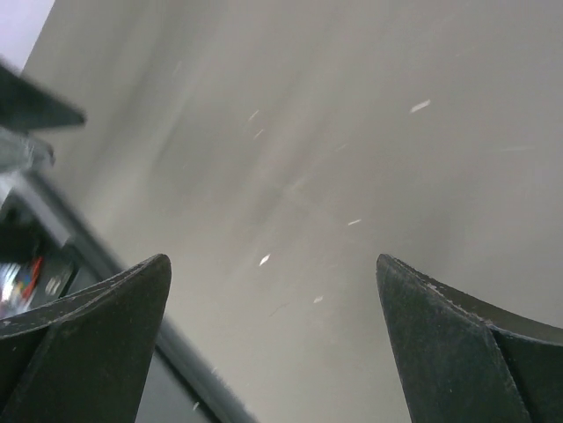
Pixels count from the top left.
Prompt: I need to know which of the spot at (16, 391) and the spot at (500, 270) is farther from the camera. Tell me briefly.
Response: the spot at (500, 270)

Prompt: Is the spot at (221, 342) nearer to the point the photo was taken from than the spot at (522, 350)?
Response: Nope

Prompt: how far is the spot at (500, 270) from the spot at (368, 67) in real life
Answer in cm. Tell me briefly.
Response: Roughly 19.7 cm in a straight line.

